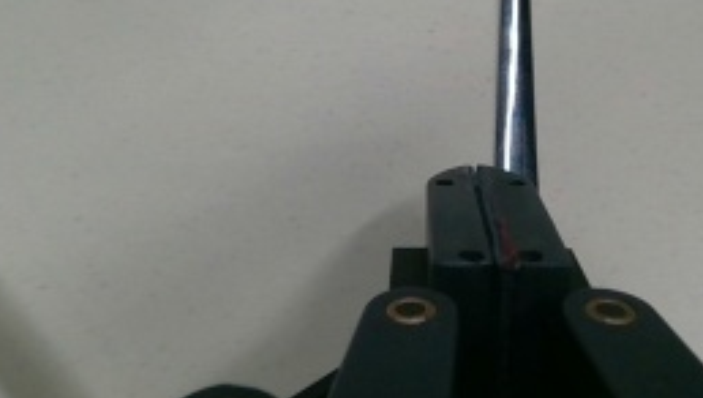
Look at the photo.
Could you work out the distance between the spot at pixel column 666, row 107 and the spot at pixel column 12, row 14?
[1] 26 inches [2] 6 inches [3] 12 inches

2

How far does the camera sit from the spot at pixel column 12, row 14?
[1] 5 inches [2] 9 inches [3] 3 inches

1

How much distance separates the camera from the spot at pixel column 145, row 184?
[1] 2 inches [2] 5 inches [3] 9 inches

2

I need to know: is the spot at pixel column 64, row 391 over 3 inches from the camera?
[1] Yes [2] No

1

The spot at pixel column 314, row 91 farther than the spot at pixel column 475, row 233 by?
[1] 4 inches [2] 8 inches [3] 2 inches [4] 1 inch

3

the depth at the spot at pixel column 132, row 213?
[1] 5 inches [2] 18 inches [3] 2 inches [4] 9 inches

1

